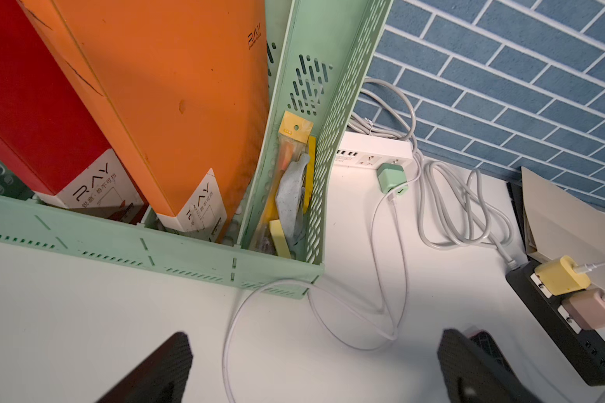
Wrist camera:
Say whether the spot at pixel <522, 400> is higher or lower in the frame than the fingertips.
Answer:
In the frame, the spot at pixel <522, 400> appears lower than the fingertips.
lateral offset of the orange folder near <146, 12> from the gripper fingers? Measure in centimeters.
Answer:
9.9 centimeters to the left, approximately.
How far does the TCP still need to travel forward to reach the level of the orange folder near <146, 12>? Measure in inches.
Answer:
4.6 inches along the approach axis.
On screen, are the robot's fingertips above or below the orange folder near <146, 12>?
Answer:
In the photo, the robot's fingertips are below the orange folder near <146, 12>.
